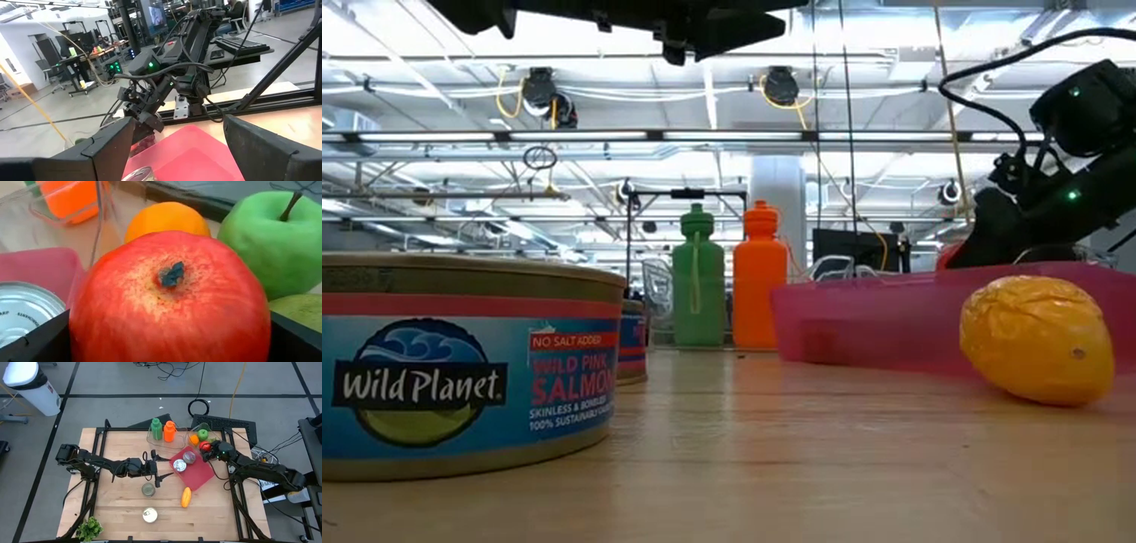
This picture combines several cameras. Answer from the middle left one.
Of the red pomegranate @ 171,318 and the green apple @ 280,231, which is a longer way from the camera?
A. the green apple
B. the red pomegranate
=> A.
Guess how far the spot at pixel 80,295 is from the lens.
A. 8 cm
B. 5 cm
C. 2 cm
D. 3 cm
=> A.
camera to the spot at pixel 290,196 distance pls
A. 18 cm
B. 5 cm
C. 10 cm
D. 33 cm
=> A.
Estimate, in the real 3D scene, the distance from the red pomegranate @ 171,318 to the green apple @ 280,231.
A. 12 cm
B. 8 cm
=> A.
Quick one: the spot at pixel 106,236 nearer the lens than the spot at pixel 63,351?
A. No
B. Yes
=> A.
Estimate the distance that separates the spot at pixel 106,236 and the spot at pixel 25,283.
A. 13 cm
B. 42 cm
C. 7 cm
D. 23 cm
=> A.
i need the depth for the spot at pixel 167,244
A. 2 cm
B. 1 cm
C. 5 cm
D. 8 cm
=> D.
